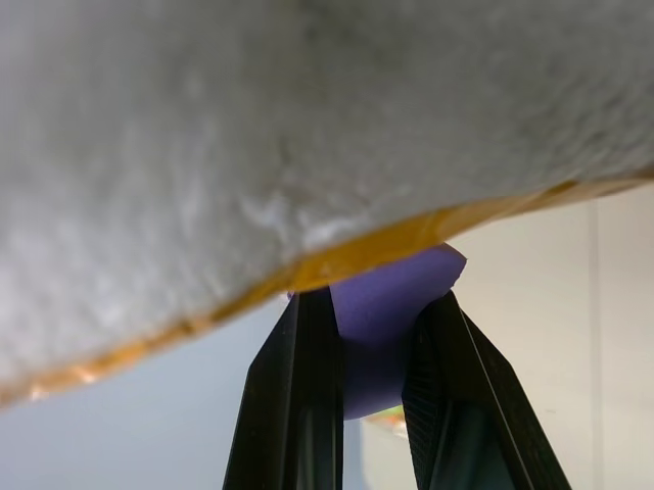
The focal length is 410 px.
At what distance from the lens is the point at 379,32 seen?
0.065 meters

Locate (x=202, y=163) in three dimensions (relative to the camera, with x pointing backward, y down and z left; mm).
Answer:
(-66, -14, 21)

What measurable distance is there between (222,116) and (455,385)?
0.054m

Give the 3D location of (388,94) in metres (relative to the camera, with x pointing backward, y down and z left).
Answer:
(-0.067, -0.026, -0.010)

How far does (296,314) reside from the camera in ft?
0.222

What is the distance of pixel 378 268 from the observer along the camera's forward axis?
6.9 cm

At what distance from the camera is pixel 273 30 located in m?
0.062

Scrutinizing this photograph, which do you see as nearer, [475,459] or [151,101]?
[475,459]

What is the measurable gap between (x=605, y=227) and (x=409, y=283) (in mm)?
248

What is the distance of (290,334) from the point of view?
0.065 m

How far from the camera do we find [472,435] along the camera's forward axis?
2.38 inches

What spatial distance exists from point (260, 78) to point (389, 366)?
56 millimetres

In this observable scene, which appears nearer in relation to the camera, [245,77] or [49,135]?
[245,77]

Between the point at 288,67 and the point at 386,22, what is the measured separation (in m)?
0.018

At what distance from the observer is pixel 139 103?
84 mm

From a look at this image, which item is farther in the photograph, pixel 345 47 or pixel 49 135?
pixel 49 135

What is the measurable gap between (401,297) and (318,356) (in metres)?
0.018

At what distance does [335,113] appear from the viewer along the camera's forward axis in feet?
0.223

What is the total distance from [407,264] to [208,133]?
0.038 metres

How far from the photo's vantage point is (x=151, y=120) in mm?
85

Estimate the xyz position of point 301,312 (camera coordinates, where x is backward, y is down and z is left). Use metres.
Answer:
(-0.068, 0.011, 0.004)
